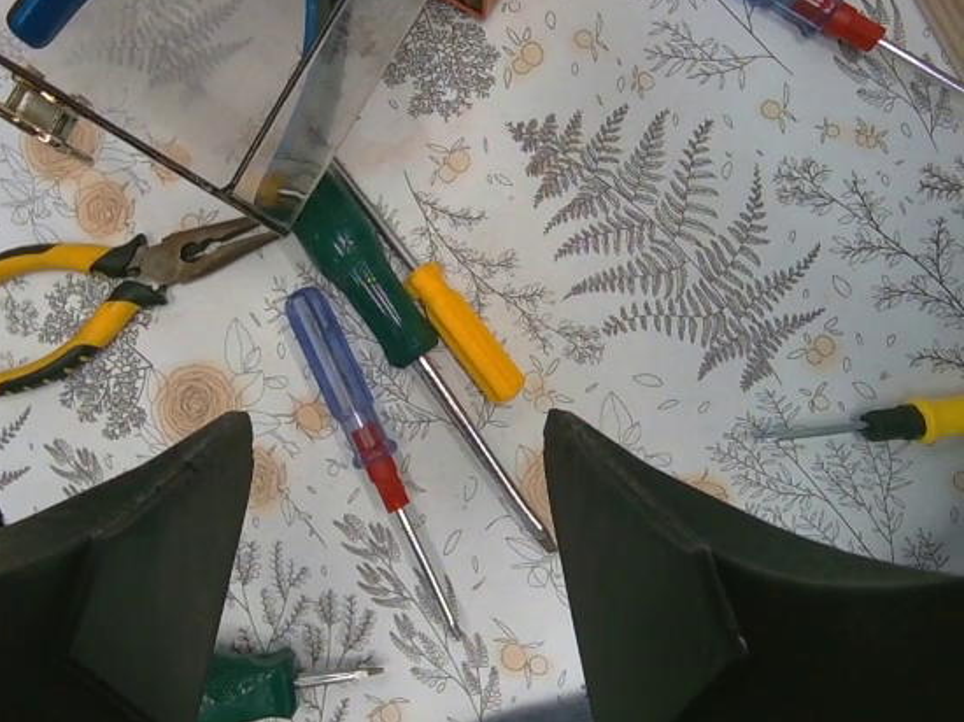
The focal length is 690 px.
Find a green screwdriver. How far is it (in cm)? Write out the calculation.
Position in the image: (249, 689)
Opposite edges: (274, 653), (291, 715)
Size in the image = √((291 - 274)² + (715 - 653)²) = 64 px
Physical size ≈ 2.5 cm
Distance = focal length · physical size / size in the image = 690 · 2.5 / 64 = 27.0 cm
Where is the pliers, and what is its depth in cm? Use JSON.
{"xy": [186, 256], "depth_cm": 31.7}
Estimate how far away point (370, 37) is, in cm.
21.3
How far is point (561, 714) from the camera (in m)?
0.289
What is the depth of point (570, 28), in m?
0.313
